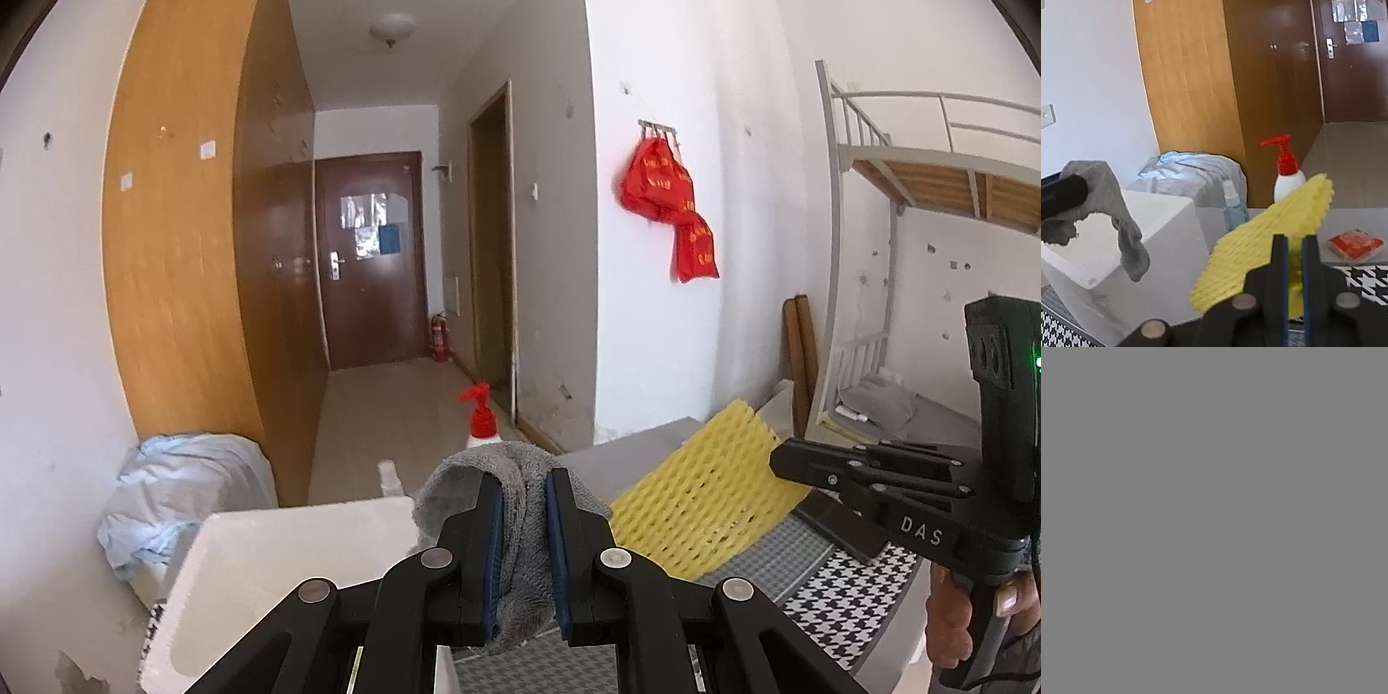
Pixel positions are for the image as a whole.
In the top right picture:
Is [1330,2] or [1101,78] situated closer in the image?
[1101,78]

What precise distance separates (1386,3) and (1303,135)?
207.2 centimetres

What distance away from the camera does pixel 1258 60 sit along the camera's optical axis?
5.683 feet

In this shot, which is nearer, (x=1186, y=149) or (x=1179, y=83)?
(x=1179, y=83)

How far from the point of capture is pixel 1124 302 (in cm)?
26.6

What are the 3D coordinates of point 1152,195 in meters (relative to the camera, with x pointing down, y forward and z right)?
(0.030, 0.406, -0.088)

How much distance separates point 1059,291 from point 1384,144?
9.897ft

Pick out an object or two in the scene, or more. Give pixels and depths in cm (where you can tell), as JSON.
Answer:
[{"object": "red packet", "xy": [1355, 243], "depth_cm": 40.0}, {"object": "spray bottle", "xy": [1231, 204], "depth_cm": 47.8}, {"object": "white foam box", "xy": [1110, 263], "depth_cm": 27.0}, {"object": "red-pump bottle", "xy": [1286, 171], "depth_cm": 39.2}, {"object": "grey cloth", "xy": [1119, 219], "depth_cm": 19.2}, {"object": "yellow foam net", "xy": [1264, 238]}]

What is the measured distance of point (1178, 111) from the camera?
1681mm

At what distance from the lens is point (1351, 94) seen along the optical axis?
134.14 inches

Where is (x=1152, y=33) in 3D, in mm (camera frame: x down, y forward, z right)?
(-780, 1550, -395)

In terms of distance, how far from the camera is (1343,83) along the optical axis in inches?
133.89

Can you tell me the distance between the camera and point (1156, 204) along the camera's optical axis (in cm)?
38.6

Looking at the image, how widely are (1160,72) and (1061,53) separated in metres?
0.621

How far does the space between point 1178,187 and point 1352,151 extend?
1974 millimetres

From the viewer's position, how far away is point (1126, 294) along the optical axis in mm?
269

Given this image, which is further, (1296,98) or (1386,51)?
(1386,51)

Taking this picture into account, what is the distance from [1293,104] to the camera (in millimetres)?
2429
